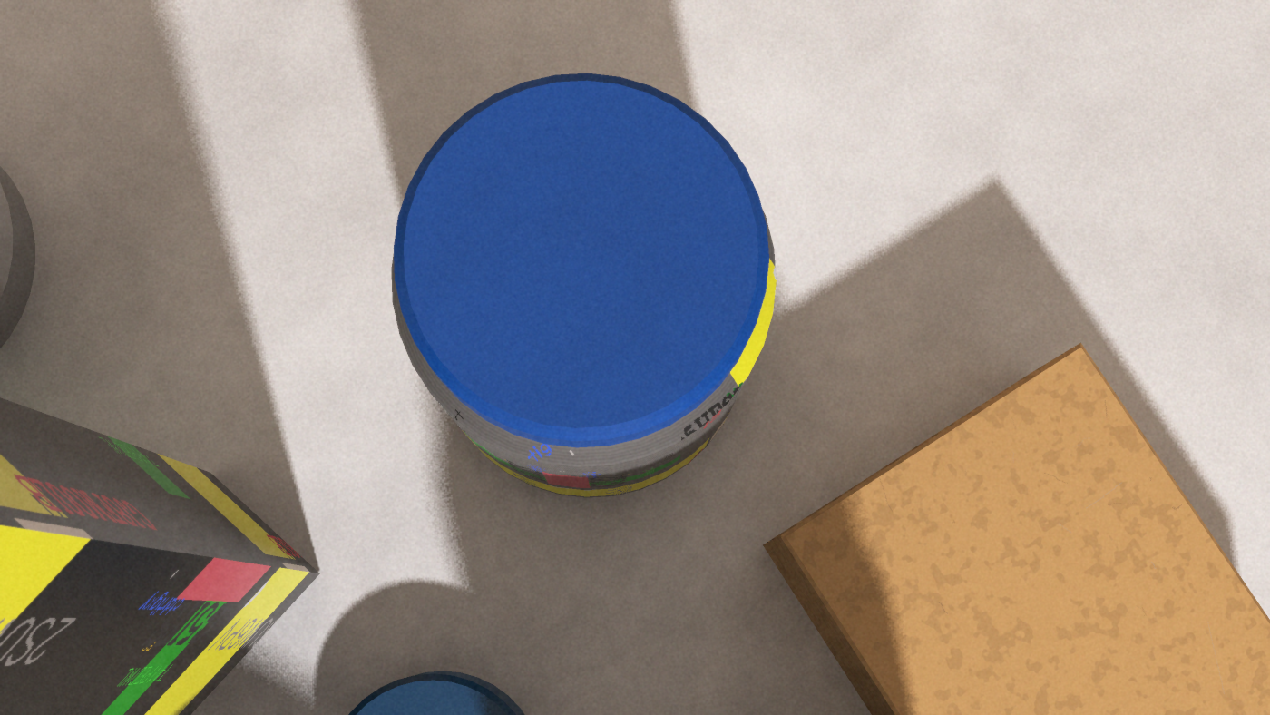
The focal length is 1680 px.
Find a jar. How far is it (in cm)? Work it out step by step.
Position in the image: (583, 281)
Endpoints: (405, 193), (752, 366)
Size in pixels = sqrt((752 - 405)^2 + (366 - 193)^2) = 388 px
True size: about 7.0 cm
Distance = focal length * true size / size in pixels = 1680 * 7.0 / 388 = 30.3 cm
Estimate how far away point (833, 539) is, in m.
0.341
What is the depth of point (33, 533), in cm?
19.7
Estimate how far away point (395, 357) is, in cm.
39.1
